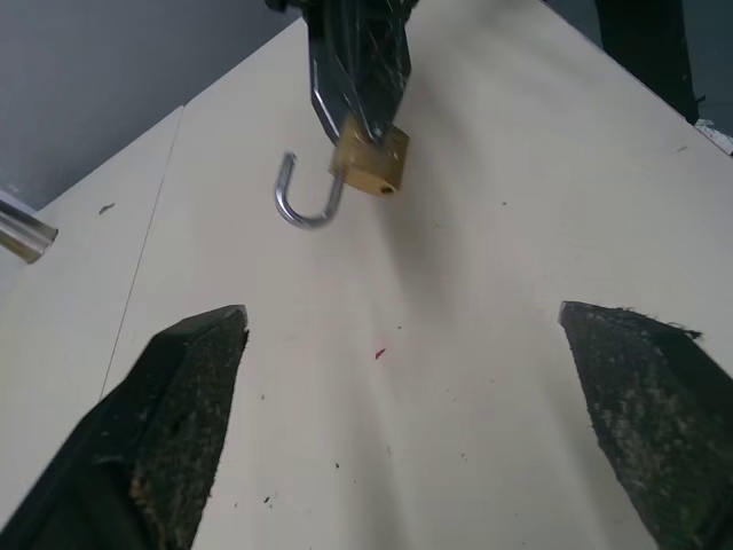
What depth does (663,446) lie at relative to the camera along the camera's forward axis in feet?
0.22

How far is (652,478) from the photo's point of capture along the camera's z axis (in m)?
0.07

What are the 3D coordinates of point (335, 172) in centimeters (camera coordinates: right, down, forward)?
(-1.0, -3.4, 14.9)

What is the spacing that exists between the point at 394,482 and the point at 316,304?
0.10 metres

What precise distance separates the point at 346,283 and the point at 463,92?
138mm

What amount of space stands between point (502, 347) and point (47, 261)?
1.851ft

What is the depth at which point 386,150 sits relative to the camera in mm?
148

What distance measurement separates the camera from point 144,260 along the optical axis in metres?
0.39

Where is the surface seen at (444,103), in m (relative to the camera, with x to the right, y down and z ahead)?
(0.047, -0.105, 0.272)

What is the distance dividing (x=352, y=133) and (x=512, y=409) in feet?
0.35

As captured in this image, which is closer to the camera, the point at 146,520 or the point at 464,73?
the point at 146,520

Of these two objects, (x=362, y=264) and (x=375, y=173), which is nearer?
(x=375, y=173)

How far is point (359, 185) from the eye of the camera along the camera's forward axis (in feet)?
0.50

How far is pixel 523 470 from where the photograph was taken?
0.14 metres

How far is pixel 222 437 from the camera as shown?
84 millimetres

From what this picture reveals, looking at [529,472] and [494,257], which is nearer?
[529,472]

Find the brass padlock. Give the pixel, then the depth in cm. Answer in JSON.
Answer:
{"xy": [371, 157], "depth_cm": 14.4}

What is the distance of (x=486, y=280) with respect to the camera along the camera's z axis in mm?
190
